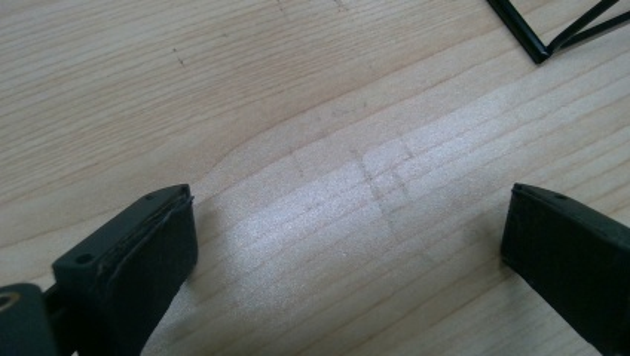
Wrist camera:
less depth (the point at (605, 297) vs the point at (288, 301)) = point at (605, 297)
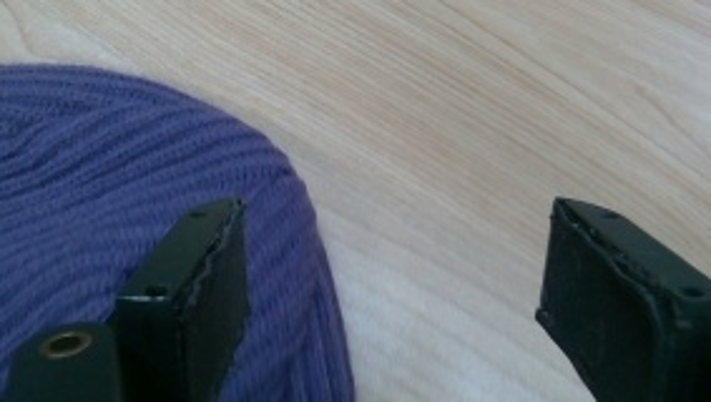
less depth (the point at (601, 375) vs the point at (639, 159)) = point at (601, 375)
